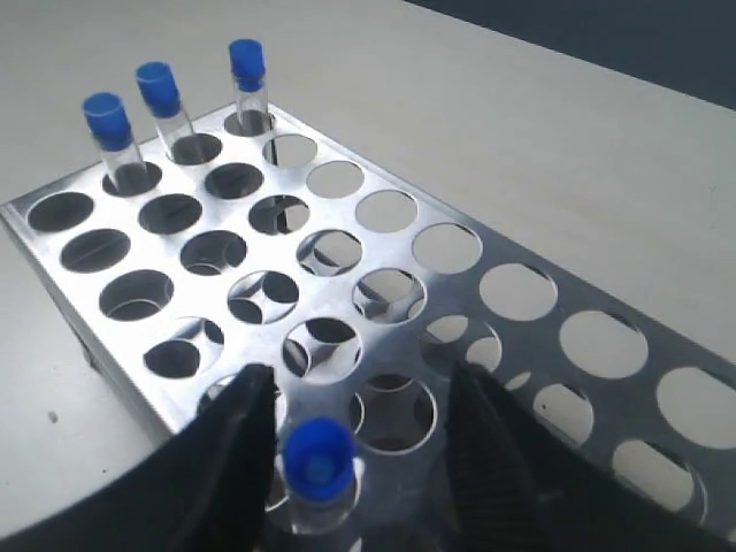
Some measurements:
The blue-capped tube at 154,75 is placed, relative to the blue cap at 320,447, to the left in this shot.
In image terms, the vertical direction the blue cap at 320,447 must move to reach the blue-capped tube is up.
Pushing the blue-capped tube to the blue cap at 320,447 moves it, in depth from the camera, closer
